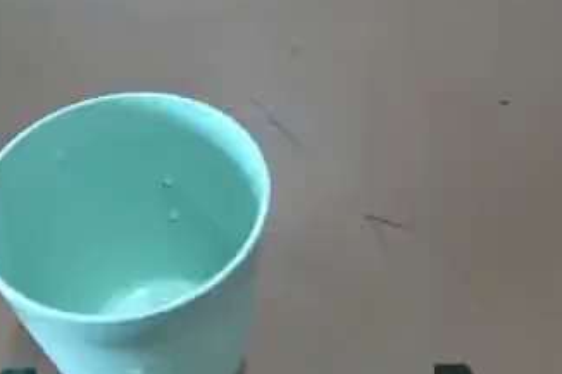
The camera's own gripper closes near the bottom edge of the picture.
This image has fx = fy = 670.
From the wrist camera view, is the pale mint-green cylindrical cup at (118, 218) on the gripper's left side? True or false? True
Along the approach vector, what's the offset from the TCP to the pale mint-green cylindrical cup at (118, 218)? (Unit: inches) 2.6
